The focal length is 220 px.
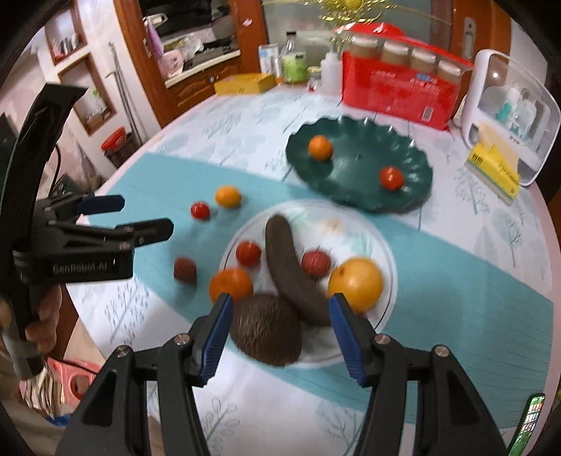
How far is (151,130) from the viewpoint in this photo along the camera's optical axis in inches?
47.31

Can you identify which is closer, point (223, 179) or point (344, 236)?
point (344, 236)

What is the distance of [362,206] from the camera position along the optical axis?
24.4 centimetres

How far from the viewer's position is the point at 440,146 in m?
0.342

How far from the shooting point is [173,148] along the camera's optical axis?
419 mm

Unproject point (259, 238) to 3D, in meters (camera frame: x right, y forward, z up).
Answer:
(-0.027, 0.263, 0.004)

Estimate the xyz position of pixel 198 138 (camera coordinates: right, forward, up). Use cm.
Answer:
(-19.0, 42.5, 23.7)

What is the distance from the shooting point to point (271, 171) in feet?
1.070

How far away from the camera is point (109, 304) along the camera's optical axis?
23.0 centimetres

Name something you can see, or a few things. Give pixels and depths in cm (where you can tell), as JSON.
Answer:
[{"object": "long dark fruit", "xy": [288, 266], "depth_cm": 20.5}, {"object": "white plate", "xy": [382, 245], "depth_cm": 23.8}, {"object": "rough brown fruit", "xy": [266, 330], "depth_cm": 15.1}, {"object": "yellow tissue pack", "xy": [494, 172]}, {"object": "white dispenser", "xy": [508, 105]}]

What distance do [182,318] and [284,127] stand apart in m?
0.392

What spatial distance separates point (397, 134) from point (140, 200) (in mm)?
502

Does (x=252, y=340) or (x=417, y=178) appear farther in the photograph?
(x=417, y=178)

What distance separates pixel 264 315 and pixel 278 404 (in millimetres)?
100

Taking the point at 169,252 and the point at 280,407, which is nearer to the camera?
the point at 280,407

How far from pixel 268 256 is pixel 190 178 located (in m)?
0.233

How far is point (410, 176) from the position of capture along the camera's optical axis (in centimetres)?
28.1

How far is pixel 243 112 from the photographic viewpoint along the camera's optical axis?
0.470 meters
